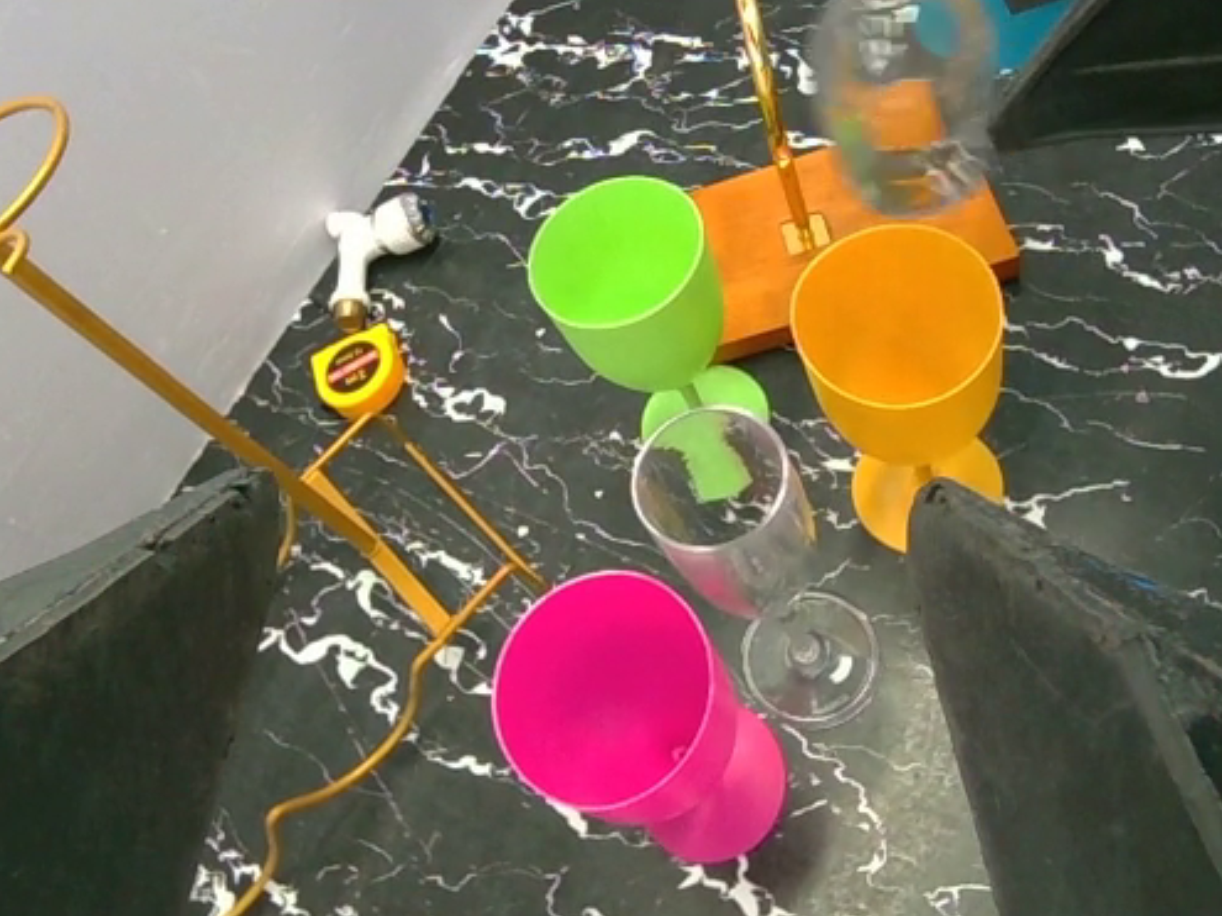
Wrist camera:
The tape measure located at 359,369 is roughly 5.9 centimetres across.
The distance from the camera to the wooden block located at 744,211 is 65.7 centimetres.
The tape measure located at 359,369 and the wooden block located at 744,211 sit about 26.7 centimetres from each other.
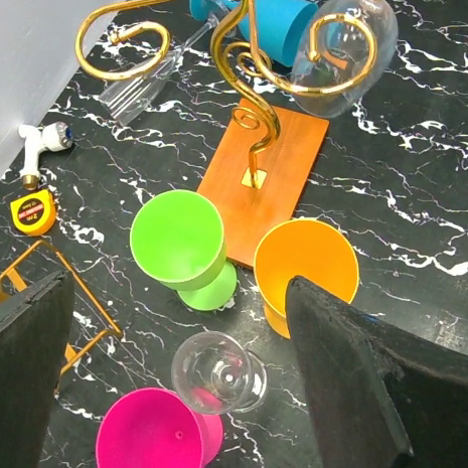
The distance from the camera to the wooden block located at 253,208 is 52.5 centimetres.
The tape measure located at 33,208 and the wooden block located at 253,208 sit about 29.4 centimetres from each other.
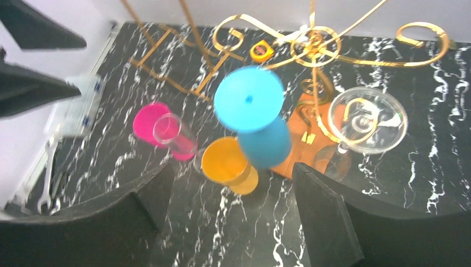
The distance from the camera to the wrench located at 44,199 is 66.6 centimetres.
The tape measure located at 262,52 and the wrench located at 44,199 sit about 73.8 centimetres from each other.
